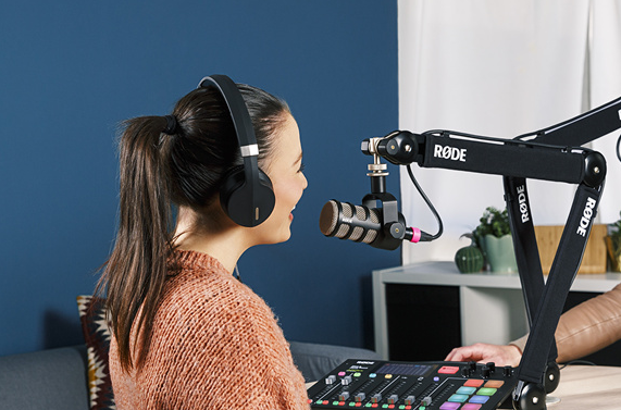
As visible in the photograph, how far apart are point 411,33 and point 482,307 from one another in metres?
1.34

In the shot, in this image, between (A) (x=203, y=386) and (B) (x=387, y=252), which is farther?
(B) (x=387, y=252)

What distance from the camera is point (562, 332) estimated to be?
227 centimetres

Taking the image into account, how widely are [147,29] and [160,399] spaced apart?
216 centimetres

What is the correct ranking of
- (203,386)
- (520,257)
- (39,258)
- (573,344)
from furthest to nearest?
(39,258)
(573,344)
(520,257)
(203,386)

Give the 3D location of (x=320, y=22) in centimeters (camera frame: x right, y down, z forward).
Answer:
(4, -74, 385)

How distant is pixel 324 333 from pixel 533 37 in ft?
4.98

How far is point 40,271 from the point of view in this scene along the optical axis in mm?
2867

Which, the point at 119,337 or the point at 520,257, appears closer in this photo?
the point at 119,337

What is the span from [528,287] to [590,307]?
0.81 m

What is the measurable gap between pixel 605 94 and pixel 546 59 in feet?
0.96

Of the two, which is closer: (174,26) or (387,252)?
(174,26)

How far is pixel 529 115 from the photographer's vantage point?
12.8ft

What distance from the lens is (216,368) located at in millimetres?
1155

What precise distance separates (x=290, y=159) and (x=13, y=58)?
165 cm

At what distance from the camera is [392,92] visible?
167 inches

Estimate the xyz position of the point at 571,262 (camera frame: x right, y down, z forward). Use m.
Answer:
(0.43, 0.09, 1.51)

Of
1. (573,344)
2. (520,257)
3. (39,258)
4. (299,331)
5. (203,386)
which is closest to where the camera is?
(203,386)

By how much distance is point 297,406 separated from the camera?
117 cm

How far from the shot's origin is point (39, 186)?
2.87m

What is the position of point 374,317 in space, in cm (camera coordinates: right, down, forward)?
(27, 48, 396)

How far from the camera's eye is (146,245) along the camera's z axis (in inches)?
50.0

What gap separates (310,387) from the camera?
175 centimetres
